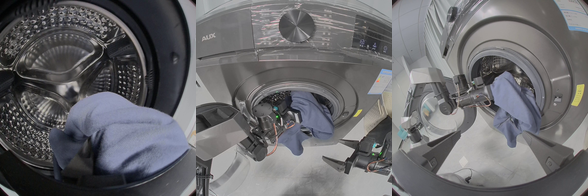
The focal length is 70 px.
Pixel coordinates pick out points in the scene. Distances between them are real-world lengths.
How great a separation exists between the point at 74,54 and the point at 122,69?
231mm

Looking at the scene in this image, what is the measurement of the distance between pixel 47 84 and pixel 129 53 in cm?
33.3

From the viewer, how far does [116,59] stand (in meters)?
0.293

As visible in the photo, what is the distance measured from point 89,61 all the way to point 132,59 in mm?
181

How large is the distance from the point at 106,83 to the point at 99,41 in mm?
219

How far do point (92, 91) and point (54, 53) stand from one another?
229 mm

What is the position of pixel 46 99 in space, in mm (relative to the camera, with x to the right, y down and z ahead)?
(-214, 5, 236)

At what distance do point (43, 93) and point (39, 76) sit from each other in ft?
0.228

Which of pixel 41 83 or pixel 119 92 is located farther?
pixel 119 92

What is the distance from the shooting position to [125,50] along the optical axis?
0.200m

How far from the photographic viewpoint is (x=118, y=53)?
228 mm

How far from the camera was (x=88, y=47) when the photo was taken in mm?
250

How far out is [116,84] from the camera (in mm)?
364

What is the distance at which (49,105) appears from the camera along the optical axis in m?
0.246

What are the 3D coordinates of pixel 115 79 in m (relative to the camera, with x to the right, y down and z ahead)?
(0.098, -0.103, 0.358)

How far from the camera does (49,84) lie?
21.9cm

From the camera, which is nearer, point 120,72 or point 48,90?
point 48,90

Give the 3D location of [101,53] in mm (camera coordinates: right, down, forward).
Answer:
(18, -209, 275)

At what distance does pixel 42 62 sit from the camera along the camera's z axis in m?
0.181

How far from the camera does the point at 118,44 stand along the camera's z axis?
0.203m

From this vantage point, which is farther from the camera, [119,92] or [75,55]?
[119,92]
